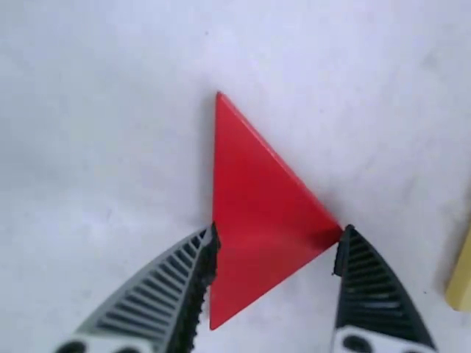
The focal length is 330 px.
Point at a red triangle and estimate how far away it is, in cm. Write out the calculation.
Position in the image: (274, 226)
Edges: (213, 210), (329, 214)
Size in pixels = √((329 − 213)² + (214 − 210)²) = 116 px
Real size ≈ 4.1 cm
Distance from the camera = focal length × real size ÷ size in pixels = 330 × 4.1 ÷ 116 = 11.7 cm
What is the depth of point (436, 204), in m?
0.12
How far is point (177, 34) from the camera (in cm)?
10.3
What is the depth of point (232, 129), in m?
0.11
